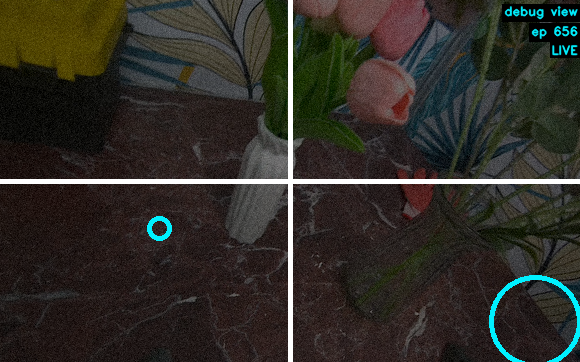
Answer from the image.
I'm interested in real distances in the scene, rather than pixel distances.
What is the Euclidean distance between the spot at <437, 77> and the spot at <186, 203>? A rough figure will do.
0.80 metres

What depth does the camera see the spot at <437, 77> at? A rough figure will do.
0.82 metres

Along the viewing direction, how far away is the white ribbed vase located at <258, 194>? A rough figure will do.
0.32 metres

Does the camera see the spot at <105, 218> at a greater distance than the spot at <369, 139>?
no

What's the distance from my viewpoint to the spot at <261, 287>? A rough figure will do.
0.37 metres

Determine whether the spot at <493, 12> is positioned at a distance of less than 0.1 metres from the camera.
no

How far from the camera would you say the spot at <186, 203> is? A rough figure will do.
0.41 metres

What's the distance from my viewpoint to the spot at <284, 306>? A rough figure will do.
0.36 metres

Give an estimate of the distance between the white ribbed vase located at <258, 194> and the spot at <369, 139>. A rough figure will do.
0.51 metres

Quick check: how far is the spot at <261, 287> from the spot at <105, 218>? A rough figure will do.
0.22 metres

